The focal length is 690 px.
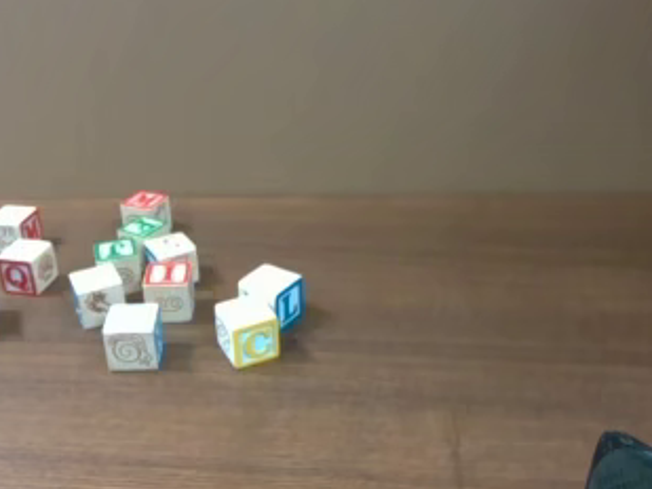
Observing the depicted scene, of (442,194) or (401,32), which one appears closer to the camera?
(401,32)

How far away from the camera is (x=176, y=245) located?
48.2cm

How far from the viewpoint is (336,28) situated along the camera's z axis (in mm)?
567

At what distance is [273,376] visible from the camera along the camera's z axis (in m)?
0.404

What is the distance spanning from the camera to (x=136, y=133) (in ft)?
1.994

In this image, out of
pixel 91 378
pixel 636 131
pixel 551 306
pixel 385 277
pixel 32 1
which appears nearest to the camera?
pixel 91 378

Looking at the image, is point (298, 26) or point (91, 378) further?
point (298, 26)

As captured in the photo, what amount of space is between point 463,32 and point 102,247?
0.339m

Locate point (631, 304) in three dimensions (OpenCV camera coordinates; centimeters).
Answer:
(20.0, 3.9, 47.5)

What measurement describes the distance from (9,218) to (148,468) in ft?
0.919

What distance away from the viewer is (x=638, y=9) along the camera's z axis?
1.860 feet

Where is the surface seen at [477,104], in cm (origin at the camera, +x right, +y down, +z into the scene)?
(12.9, -12.1, 60.1)

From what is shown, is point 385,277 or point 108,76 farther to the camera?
point 108,76

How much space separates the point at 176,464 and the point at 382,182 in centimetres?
36.1

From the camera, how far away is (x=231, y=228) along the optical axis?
0.574 meters

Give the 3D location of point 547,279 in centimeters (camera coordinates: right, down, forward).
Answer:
(15.4, 2.4, 50.2)

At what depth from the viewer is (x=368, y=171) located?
2.066ft

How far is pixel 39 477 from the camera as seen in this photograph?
0.331 meters

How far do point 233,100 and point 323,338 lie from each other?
257mm

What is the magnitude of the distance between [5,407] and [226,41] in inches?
13.53

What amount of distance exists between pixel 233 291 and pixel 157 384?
107mm

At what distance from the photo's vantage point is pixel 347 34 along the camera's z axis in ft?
1.871

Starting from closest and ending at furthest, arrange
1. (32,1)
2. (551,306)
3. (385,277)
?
(551,306), (385,277), (32,1)
